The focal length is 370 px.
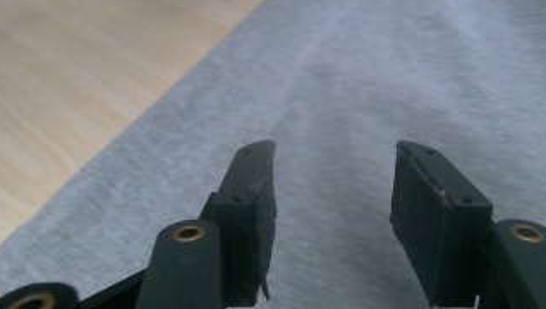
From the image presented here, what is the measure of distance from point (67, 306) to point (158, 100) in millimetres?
155

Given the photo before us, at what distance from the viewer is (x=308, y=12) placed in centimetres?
21.2

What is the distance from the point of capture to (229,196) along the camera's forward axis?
0.246 ft

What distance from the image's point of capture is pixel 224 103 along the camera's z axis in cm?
19.0

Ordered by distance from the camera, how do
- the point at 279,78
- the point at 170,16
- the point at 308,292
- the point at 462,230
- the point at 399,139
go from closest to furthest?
1. the point at 462,230
2. the point at 308,292
3. the point at 399,139
4. the point at 279,78
5. the point at 170,16

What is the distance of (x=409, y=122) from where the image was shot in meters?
0.165

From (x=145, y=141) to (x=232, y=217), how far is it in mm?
126

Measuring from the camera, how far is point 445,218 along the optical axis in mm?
70

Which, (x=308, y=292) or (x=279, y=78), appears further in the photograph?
(x=279, y=78)

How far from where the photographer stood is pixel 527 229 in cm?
6.6

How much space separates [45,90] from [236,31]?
4.45 inches

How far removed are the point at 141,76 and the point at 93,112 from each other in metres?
0.032

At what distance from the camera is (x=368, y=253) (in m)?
0.140

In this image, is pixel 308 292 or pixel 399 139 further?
pixel 399 139

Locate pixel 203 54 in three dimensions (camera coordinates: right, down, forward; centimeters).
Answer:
(-3.9, -5.7, 21.5)

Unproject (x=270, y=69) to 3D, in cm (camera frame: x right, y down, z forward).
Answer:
(-0.1, -4.5, 19.6)

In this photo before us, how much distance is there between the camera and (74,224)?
16.7 centimetres

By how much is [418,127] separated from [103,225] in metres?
0.143

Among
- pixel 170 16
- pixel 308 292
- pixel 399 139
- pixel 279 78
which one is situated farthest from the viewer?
pixel 170 16

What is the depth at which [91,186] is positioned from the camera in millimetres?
177

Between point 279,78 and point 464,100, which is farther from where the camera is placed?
point 279,78

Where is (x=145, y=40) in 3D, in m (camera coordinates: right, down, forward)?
(-0.077, -0.070, 0.231)
